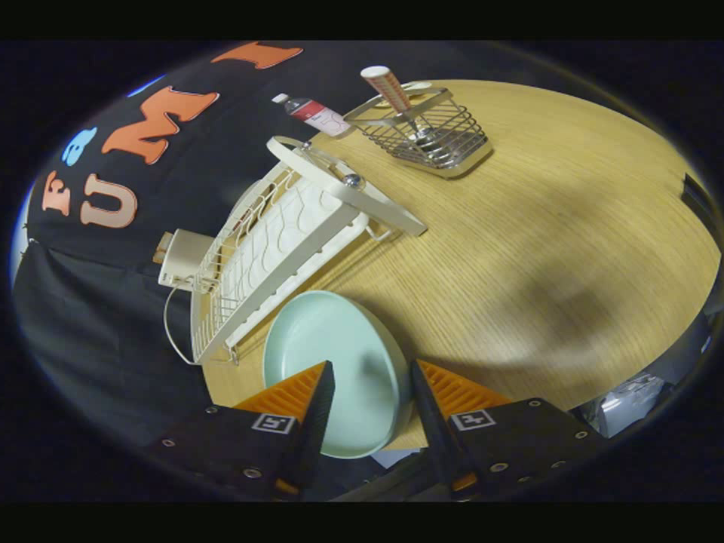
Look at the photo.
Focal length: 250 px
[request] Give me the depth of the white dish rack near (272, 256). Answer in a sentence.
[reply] The white dish rack near (272, 256) sits 14.2 inches from the camera.
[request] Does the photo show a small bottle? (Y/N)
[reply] Y
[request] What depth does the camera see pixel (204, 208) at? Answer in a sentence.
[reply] The scene depth at pixel (204, 208) is 28.3 inches.
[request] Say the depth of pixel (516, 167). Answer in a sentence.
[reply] The camera sees pixel (516, 167) at a depth of 6.5 inches.
